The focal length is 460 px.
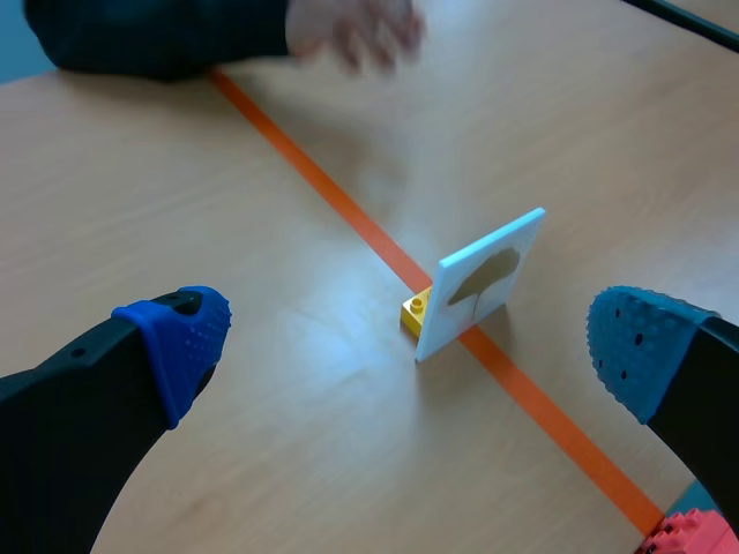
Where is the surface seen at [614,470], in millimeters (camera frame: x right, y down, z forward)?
(151, 115, 281)

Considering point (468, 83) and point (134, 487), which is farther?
point (468, 83)

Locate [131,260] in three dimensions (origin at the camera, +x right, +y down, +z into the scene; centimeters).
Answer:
(-19.0, -2.0, 35.4)

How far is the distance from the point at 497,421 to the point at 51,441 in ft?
0.890

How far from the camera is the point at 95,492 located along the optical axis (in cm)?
7.4

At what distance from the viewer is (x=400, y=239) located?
0.374 metres

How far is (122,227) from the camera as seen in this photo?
0.371 meters

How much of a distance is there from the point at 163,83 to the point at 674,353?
53.2cm

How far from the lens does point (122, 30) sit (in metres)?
0.428

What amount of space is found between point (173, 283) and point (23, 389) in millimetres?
301

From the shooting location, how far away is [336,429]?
28.9cm

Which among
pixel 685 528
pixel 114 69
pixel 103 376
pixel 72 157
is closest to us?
pixel 103 376

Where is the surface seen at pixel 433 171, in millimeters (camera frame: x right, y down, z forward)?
(55, -105, 418)

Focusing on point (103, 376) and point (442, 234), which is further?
point (442, 234)

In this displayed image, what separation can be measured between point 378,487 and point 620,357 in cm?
21.0

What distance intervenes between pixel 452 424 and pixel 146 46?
44.5 centimetres

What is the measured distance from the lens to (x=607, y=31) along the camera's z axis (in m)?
0.564

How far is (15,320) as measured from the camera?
12.70 inches

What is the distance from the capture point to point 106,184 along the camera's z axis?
396 mm

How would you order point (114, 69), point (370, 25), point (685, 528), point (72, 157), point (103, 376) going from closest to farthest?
1. point (103, 376)
2. point (685, 528)
3. point (370, 25)
4. point (72, 157)
5. point (114, 69)

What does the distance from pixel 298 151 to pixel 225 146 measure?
69 mm

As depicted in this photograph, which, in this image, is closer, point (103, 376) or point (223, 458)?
point (103, 376)

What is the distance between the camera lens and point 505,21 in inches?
22.33
